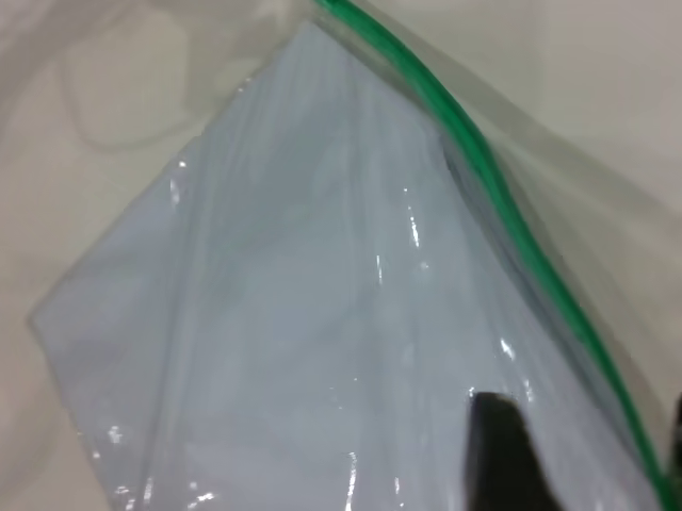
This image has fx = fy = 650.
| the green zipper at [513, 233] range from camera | 23.7 cm |
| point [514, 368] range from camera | 22.3 cm |
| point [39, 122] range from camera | 40.2 cm |
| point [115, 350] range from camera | 31.3 cm |
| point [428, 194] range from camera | 25.6 cm |
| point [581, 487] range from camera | 20.4 cm |
